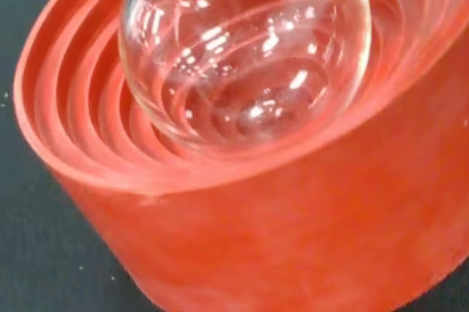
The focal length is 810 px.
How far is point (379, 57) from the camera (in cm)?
15.2
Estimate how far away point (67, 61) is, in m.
0.173
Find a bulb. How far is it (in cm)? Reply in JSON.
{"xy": [245, 28], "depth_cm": 14.9}
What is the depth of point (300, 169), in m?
0.125
